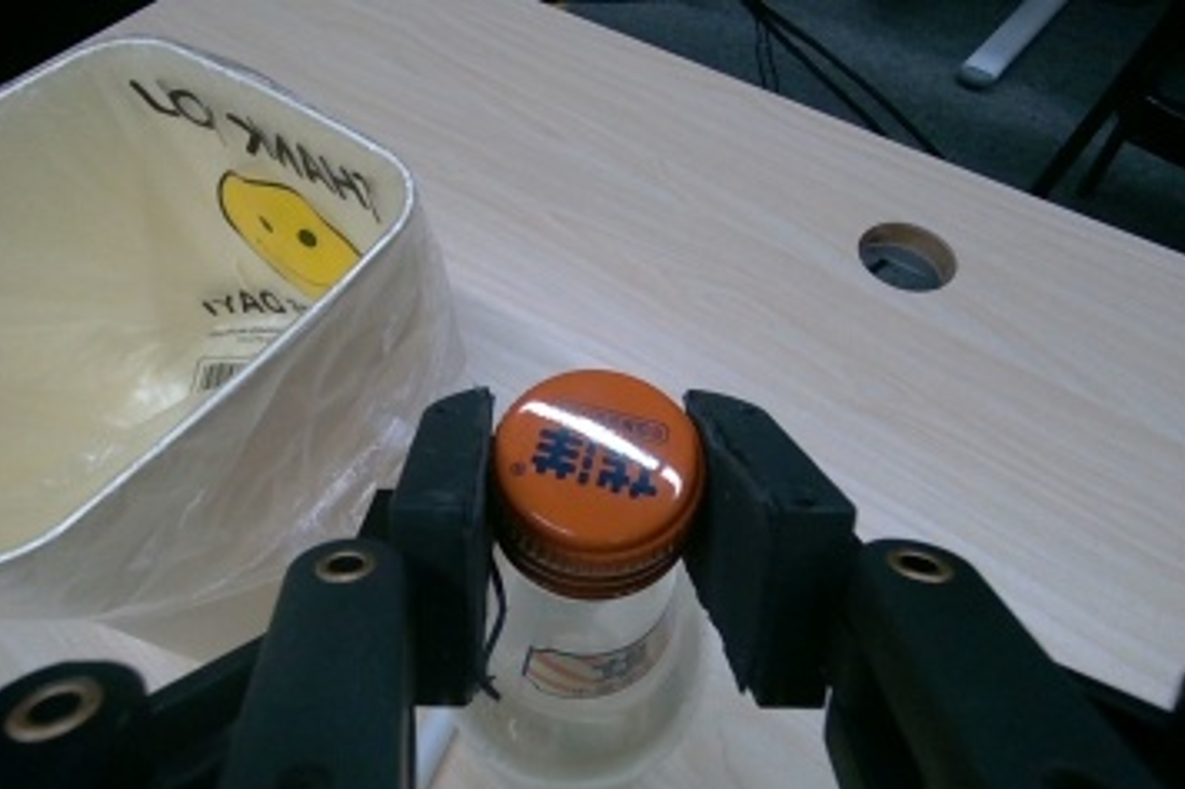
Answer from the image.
The width of the orange cap at (597,457) is 25 mm.
The image puts the orange cap at (597,457) at a depth of 90 mm.
